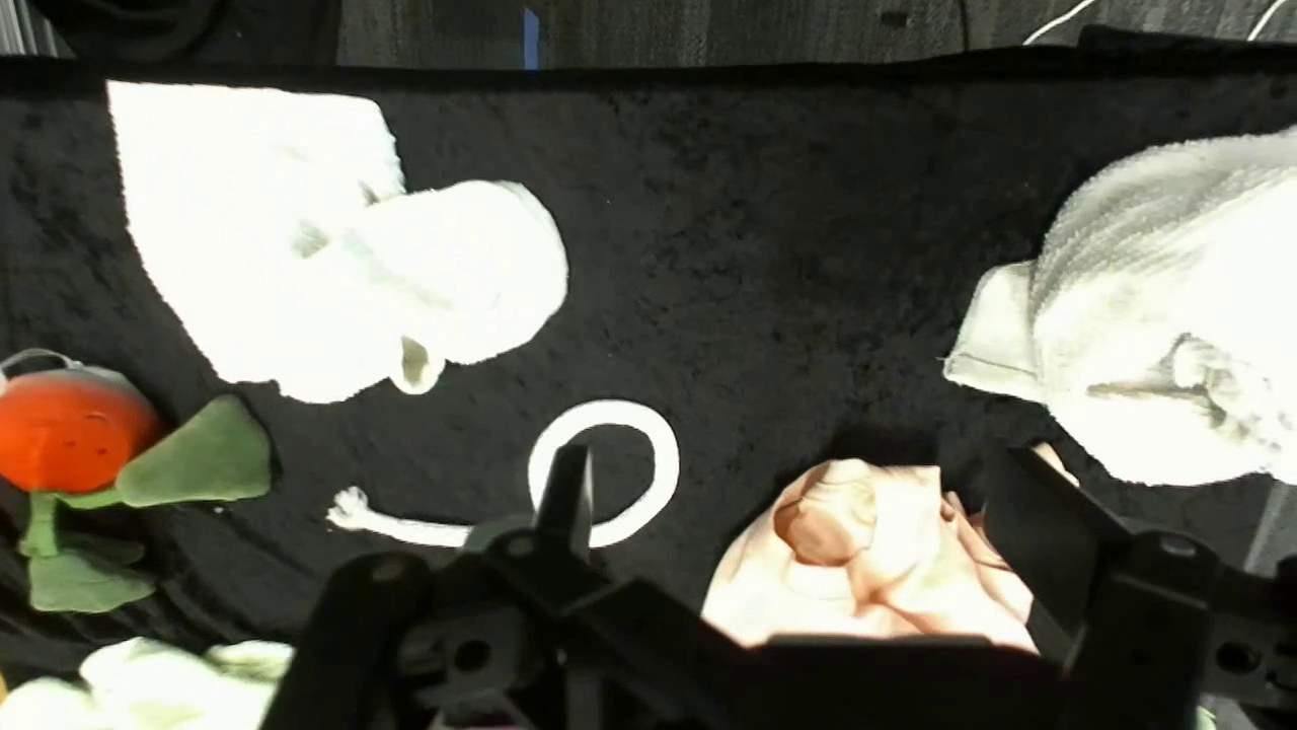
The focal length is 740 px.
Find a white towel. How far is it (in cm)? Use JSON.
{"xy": [263, 233], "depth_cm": 39.2}
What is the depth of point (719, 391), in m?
0.43
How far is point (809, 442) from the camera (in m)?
0.44
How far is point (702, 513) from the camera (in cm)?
46.9
